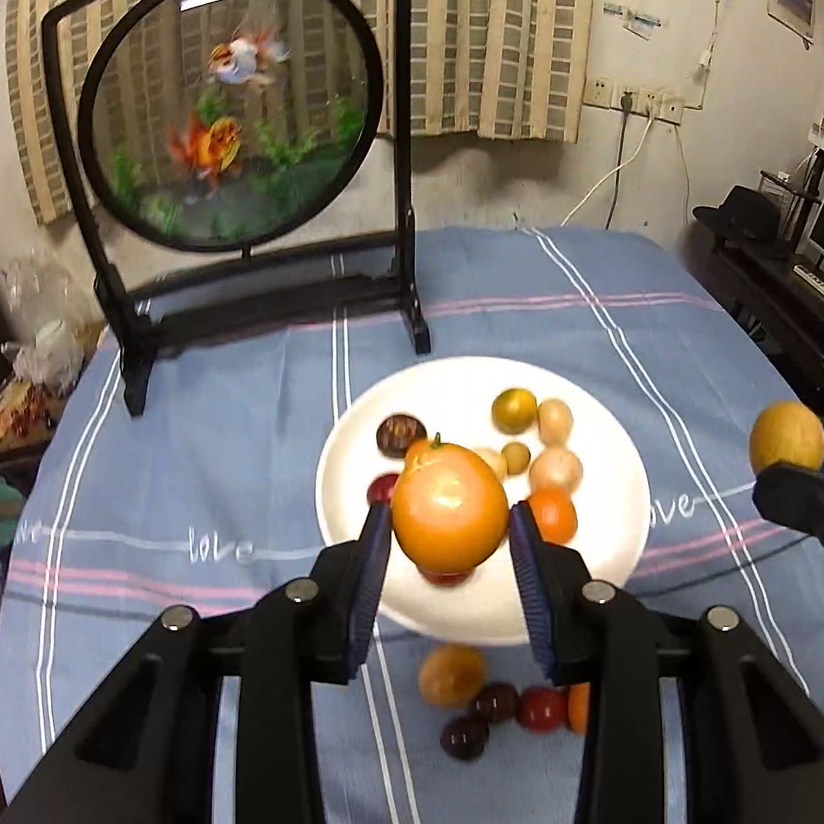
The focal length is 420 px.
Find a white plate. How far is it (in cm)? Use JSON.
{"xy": [449, 393], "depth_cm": 38.4}
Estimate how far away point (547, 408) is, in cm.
34.6
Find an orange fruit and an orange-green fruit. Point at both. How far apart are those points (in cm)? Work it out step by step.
Orange fruit: at (449, 508), depth: about 11.0 cm
Orange-green fruit: at (454, 670), depth: about 21.1 cm
Gap in the image plane: about 12.8 cm
Depth gap = 21.1 - 11.0 = 10.1 cm
Straight-line distance = sqrt(gap in the image plane^2 + depth gap^2) = sqrt(12.8^2 + 10.1^2) = 16.3 cm
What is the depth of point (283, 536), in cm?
29.9
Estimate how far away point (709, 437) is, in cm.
36.0
